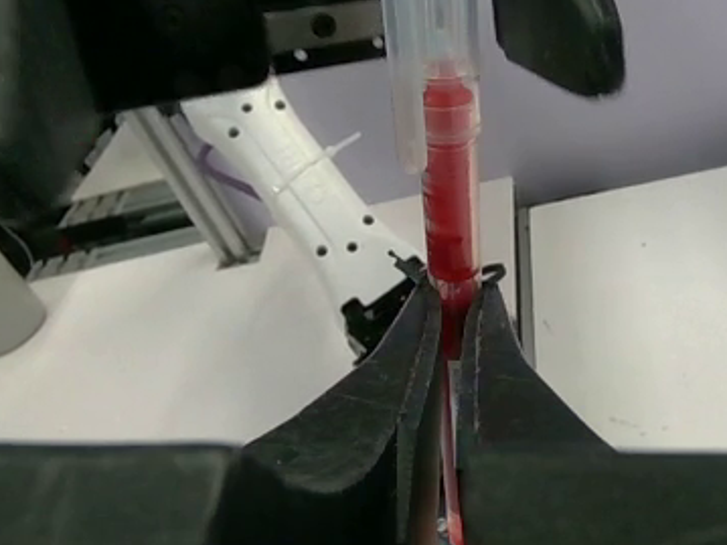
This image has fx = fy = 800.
| front-most of pixel 588,298, pixel 142,375 | Pixel 588,298 |
| pixel 262,94 z-depth | 55 cm |
| pixel 379,209 depth from viewpoint | 84 cm |
| pixel 199,126 distance from viewpoint | 55 cm |
| larger camera distance pixel 209,493 or pixel 671,321 | Pixel 671,321 |
| 3D distance between pixel 199,126 and pixel 262,94 | 5 cm |
